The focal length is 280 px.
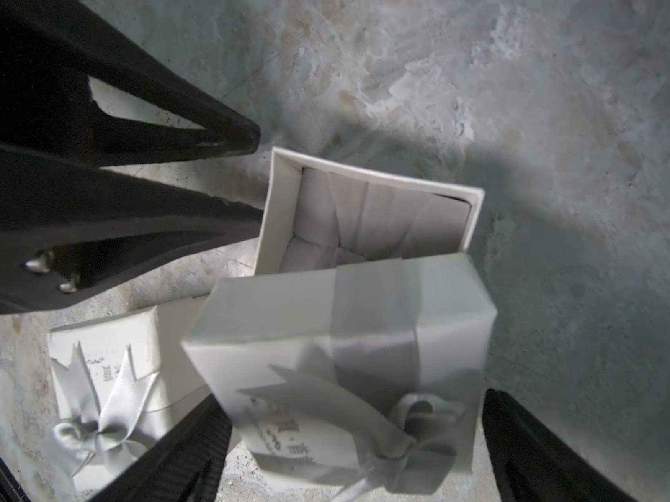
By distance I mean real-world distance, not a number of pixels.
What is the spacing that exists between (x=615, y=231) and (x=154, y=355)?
18.0 cm

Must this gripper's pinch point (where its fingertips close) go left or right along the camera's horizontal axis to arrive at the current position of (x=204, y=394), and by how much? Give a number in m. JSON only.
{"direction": "left", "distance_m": 0.065}

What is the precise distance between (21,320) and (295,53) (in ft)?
0.816

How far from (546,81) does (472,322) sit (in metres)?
0.096

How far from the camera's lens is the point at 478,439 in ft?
0.372

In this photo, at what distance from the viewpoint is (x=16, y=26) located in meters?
0.082

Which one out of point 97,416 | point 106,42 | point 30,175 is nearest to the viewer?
point 30,175

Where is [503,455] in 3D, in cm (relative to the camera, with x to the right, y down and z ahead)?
(5.2, 5.9, 8.5)

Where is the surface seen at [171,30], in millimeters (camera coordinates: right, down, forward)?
(-88, -110, 156)

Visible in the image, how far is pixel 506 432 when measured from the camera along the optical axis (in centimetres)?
8.3

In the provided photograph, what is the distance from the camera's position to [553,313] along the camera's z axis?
10.3 cm

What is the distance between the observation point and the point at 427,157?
0.115 m

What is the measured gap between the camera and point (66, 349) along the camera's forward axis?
0.136 metres

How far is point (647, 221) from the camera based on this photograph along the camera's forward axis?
0.302 feet

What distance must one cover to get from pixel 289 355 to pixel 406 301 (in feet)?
0.102

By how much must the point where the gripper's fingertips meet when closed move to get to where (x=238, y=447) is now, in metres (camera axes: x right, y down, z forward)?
(-0.057, 0.047, 0.058)

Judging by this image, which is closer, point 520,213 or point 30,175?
point 30,175

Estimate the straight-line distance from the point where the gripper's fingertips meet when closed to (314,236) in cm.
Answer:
6.7

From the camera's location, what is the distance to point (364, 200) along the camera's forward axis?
11.8 centimetres

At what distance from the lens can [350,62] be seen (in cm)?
12.4

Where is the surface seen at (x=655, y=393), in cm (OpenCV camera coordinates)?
(11.3, 4.7, 9.3)

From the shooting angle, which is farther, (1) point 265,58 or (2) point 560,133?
(1) point 265,58

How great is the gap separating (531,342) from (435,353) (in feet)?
0.219

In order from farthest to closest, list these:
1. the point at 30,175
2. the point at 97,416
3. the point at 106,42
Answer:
the point at 97,416 → the point at 106,42 → the point at 30,175

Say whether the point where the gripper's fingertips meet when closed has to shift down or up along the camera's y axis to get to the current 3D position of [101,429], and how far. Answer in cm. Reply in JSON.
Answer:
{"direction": "down", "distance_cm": 1.9}

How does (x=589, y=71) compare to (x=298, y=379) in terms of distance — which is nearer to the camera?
(x=298, y=379)

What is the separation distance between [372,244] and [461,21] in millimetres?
90
